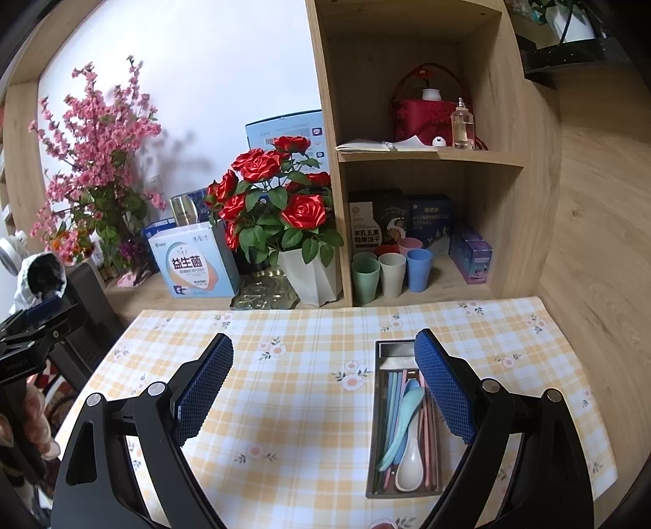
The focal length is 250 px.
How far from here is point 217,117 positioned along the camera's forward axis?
2.396ft

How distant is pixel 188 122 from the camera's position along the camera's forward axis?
741 mm

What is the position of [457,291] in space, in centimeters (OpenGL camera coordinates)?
(37.6, -5.8, -62.3)

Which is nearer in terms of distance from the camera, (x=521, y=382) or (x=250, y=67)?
(x=521, y=382)

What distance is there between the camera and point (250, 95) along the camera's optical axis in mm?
682

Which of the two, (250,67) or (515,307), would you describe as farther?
(250,67)

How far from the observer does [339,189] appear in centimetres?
46.0

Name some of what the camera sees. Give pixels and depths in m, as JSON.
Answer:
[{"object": "teal spoon", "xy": [407, 411], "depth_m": 0.310}, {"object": "shelf", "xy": [427, 157], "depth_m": 0.391}, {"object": "white spoon", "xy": [409, 464], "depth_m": 0.252}, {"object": "checked cloth", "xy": [285, 407], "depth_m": 0.384}, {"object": "narrow metal tray", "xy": [376, 411], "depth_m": 0.320}]

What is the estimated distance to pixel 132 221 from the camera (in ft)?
3.106

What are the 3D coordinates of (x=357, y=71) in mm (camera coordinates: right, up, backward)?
(110, 600, -578)

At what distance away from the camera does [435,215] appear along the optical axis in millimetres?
730

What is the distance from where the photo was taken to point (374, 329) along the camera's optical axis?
20.65 inches

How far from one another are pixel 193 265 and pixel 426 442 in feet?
2.441

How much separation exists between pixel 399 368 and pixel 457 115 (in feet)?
1.804

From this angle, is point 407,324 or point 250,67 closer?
point 407,324

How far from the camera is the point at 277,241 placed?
0.516 m

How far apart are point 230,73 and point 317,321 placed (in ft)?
2.846

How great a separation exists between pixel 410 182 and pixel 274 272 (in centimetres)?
54.8
